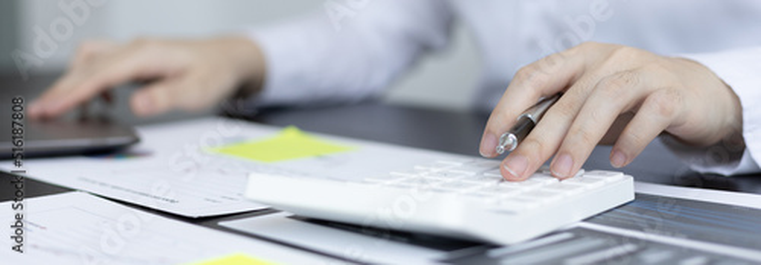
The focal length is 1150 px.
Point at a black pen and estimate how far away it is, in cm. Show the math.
Pixel: (525, 124)
Endpoints: (498, 153), (556, 95)
Apparent size = √((556 − 498)² + (153 − 95)²) = 82 px
True size ≈ 3.8 cm
Depth = focal length × true size / apparent size = 1150 × 3.8 / 82 = 53.3 cm
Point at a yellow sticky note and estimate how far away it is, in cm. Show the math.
Pixel: (282, 146)
Endpoints: (212, 150), (350, 146)
Apparent size = √((350 − 212)² + (150 − 146)²) = 138 px
True size ≈ 8.2 cm
Depth = focal length × true size / apparent size = 1150 × 8.2 / 138 = 68.3 cm
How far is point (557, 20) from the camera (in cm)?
81.0
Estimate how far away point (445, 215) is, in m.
0.440
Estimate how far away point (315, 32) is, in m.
0.942
